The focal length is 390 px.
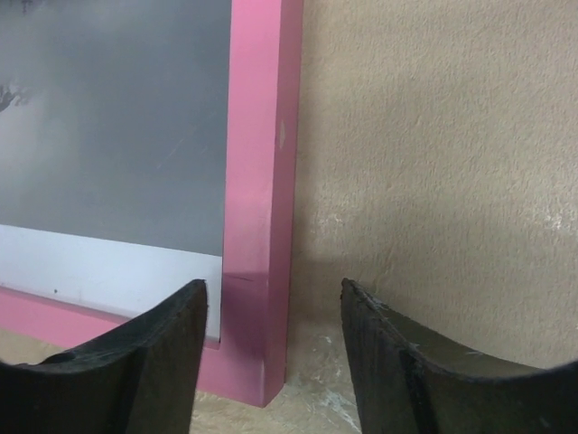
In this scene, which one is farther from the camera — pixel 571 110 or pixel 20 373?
pixel 571 110

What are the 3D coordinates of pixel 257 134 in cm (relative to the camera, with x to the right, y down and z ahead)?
(-1.1, -2.9, 14.0)

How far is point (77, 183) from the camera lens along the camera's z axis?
190 mm

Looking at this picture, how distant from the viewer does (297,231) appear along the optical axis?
15.8cm

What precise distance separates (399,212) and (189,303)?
0.080 m

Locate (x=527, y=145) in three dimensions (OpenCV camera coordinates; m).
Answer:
(0.076, -0.023, 0.127)

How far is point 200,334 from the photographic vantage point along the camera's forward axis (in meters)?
0.134

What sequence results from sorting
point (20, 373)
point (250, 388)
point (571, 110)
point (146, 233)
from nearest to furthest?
1. point (20, 373)
2. point (571, 110)
3. point (250, 388)
4. point (146, 233)

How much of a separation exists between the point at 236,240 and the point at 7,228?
0.151 metres

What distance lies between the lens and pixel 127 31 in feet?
0.577

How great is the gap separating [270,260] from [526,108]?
0.322 ft

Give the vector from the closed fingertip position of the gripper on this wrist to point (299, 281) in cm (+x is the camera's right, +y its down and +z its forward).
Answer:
(1.0, -0.2, 1.2)

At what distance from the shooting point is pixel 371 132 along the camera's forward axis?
14.5 centimetres

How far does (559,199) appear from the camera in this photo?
0.125m

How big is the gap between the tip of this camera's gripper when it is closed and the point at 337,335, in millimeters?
32

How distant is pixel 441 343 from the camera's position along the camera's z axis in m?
0.086

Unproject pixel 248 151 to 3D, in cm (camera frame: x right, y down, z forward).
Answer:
(-1.5, -2.4, 14.2)

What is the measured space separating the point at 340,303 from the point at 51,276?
15.1 cm

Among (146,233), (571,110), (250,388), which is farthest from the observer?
(146,233)

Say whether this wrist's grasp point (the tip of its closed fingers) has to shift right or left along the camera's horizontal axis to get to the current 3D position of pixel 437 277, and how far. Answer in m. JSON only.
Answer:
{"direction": "right", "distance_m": 0.058}

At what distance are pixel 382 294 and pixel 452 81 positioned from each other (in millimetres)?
78

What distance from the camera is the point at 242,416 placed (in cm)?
17.4

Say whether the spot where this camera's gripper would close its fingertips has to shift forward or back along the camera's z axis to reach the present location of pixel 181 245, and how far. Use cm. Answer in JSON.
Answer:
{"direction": "forward", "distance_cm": 2.0}

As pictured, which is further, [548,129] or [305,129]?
[305,129]

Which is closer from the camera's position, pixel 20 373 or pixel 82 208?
pixel 20 373

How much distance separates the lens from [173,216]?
16.9 centimetres

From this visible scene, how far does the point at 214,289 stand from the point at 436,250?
0.088 m
